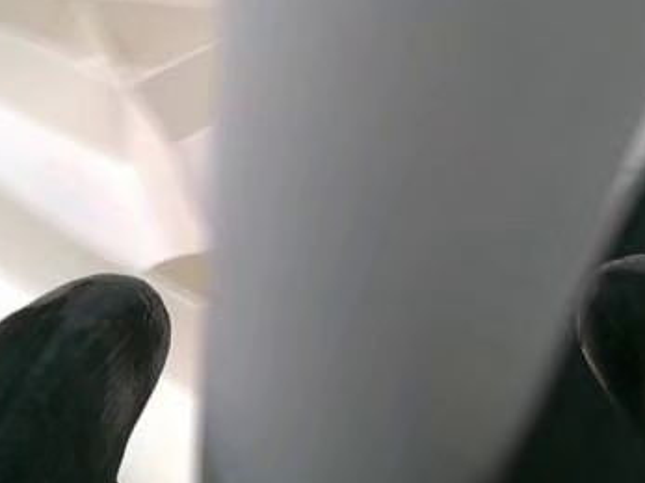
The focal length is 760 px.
The point at 292,168 from the point at 463,322, distance (inches)? No need to be exact. Don't use digits.
one inch
If I'm looking through this camera, how far away is the point at 463,322 (inches)? No need to be exact. Don't use digits.
three inches
I need to know: is the point at 365,210 nearer the camera than the point at 461,470 is?
yes
